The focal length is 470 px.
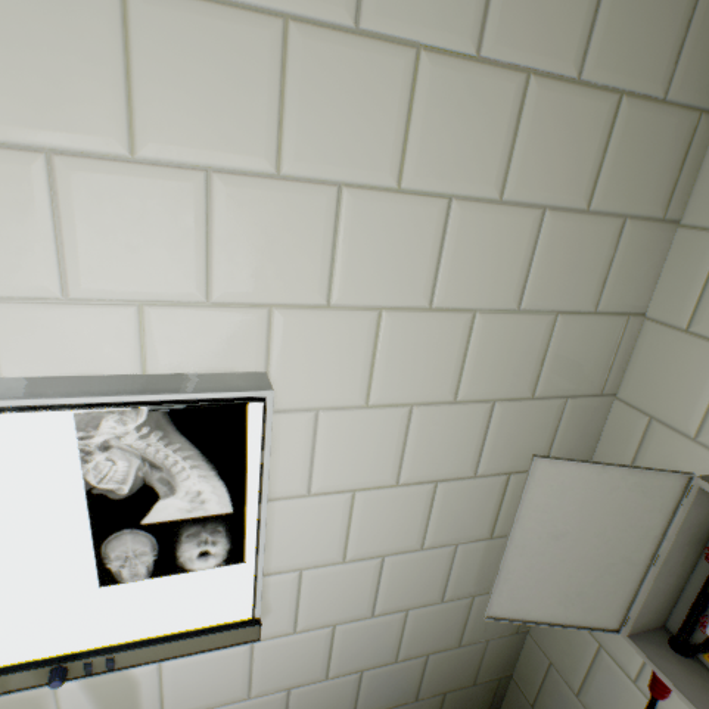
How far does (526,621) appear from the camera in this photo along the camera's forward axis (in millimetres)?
1233

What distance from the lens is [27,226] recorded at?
0.79 metres

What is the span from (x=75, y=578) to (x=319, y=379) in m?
0.66

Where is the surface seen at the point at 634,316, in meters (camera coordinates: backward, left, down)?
(-1.34, -0.78, -0.10)

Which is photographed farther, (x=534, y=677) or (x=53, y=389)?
(x=534, y=677)

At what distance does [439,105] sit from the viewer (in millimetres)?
951

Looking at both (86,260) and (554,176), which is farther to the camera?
(554,176)

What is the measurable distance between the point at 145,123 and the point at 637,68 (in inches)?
40.5

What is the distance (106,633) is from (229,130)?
3.58 ft

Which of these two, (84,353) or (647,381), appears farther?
(647,381)

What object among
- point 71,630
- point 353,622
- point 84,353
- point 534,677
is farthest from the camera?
point 534,677

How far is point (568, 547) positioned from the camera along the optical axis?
3.78 ft

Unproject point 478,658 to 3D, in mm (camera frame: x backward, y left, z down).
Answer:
(-1743, -464, 1144)

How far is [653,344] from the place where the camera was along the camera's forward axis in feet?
4.36

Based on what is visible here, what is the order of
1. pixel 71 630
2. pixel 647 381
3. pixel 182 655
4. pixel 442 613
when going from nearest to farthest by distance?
pixel 71 630
pixel 182 655
pixel 647 381
pixel 442 613

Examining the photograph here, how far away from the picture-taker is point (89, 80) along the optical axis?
29.5 inches

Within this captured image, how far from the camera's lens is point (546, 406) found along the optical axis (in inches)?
53.6

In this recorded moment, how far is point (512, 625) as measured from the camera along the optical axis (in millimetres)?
1735

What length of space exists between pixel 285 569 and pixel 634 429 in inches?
42.2

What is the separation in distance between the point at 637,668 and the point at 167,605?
1335 mm

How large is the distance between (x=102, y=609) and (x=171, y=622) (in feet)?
0.53

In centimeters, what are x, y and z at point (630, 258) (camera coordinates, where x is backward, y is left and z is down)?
(-126, -72, -25)

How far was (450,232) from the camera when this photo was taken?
41.7 inches
